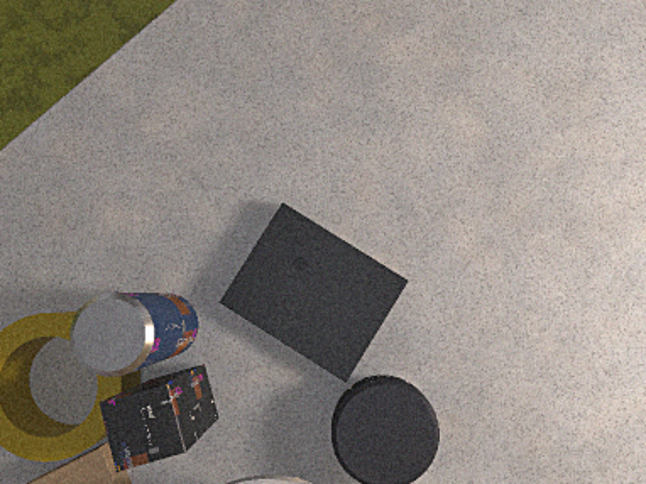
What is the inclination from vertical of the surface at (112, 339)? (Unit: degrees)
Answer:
90
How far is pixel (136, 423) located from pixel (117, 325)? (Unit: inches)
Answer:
2.7
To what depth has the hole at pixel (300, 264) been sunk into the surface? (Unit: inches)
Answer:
0.2
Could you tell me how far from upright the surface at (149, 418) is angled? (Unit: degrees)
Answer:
90
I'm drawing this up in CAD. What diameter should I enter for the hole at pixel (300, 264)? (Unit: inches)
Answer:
0.4
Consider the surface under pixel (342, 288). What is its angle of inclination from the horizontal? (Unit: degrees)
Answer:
0
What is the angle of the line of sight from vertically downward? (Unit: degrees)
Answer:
5
